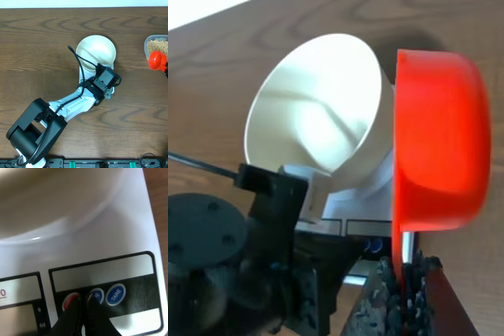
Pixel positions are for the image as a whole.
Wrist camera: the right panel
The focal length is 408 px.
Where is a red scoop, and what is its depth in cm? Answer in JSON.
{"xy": [443, 142], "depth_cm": 9.2}
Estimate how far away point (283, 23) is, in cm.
65.5
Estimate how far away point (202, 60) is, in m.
0.744
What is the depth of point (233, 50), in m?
0.702
